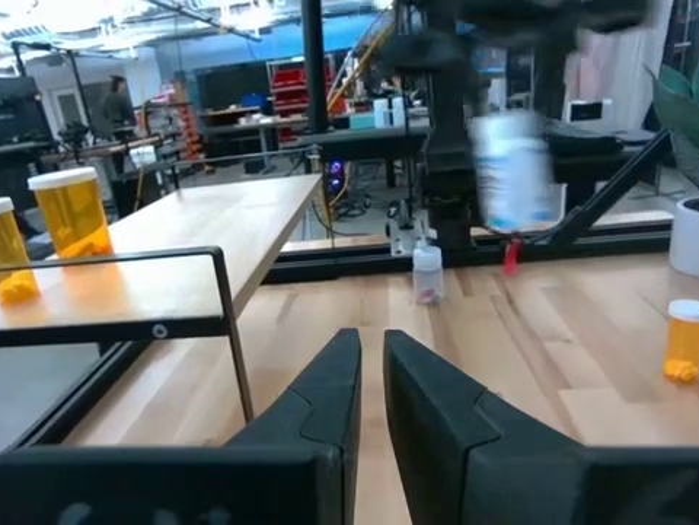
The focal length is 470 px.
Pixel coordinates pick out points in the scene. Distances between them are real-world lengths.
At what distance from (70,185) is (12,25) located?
15.980 feet

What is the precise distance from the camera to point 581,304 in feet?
1.67

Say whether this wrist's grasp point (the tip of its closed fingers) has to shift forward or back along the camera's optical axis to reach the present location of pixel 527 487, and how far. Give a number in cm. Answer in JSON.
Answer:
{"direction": "back", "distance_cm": 6.6}

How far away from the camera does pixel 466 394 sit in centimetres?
7.3

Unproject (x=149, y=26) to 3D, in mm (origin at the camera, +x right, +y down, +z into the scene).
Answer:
(-1800, -2112, 4145)

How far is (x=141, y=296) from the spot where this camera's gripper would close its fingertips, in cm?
20.1

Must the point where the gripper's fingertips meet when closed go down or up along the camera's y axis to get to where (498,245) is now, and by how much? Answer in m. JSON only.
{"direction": "up", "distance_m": 0.043}

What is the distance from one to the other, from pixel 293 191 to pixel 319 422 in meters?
0.47

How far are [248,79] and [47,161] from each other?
1915 millimetres

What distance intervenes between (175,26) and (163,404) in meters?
4.63

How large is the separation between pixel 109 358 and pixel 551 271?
20.37 inches

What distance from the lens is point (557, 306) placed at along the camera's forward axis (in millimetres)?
511

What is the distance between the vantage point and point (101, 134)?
418.2cm

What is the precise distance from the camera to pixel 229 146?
4.43 meters

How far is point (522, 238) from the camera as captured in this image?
2.124 ft

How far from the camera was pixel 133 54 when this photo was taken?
417.3 centimetres

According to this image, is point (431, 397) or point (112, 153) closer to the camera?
point (431, 397)

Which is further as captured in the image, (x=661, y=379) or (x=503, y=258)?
(x=503, y=258)

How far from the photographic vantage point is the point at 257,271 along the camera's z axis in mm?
297

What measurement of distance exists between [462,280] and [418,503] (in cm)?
53.8

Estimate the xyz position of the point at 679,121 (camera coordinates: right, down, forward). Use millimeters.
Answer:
(347, -148, 508)

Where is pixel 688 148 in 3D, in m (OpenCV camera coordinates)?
(0.361, -0.122, 0.515)

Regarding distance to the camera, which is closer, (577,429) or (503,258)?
(577,429)

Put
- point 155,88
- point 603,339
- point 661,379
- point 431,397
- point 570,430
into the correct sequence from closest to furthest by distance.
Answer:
point 431,397
point 570,430
point 661,379
point 603,339
point 155,88

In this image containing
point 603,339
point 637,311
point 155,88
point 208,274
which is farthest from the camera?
point 155,88

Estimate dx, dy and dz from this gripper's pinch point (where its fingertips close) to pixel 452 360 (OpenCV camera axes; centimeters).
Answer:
(8.8, 7.0, 32.6)

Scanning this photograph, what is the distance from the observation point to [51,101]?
4043 mm
